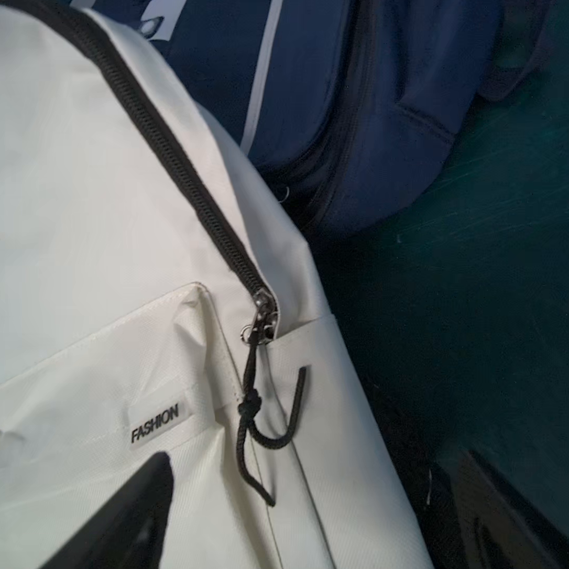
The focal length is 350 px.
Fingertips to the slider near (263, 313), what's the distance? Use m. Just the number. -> 0.081
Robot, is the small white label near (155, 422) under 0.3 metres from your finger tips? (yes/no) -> Yes.
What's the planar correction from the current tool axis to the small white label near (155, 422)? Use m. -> left: 0.077, then down: 0.051
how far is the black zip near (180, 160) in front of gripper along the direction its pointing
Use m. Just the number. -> 0.092
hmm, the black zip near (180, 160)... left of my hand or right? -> left
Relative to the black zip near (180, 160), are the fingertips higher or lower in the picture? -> Lower.
